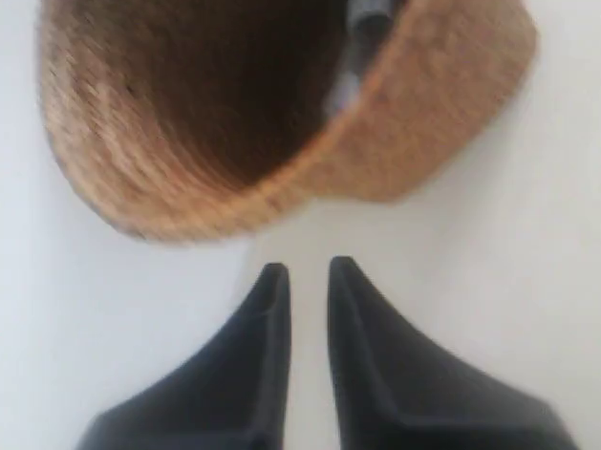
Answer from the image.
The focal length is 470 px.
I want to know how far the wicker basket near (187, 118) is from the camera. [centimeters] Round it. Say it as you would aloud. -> Thirty-four centimetres.
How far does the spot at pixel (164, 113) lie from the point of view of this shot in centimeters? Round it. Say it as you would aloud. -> Thirty-three centimetres.
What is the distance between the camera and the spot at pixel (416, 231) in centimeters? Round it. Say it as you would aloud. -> Thirty-eight centimetres.
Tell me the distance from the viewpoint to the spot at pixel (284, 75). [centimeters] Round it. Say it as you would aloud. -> Forty-six centimetres.
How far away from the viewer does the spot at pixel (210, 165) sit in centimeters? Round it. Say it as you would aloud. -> Thirty-two centimetres.
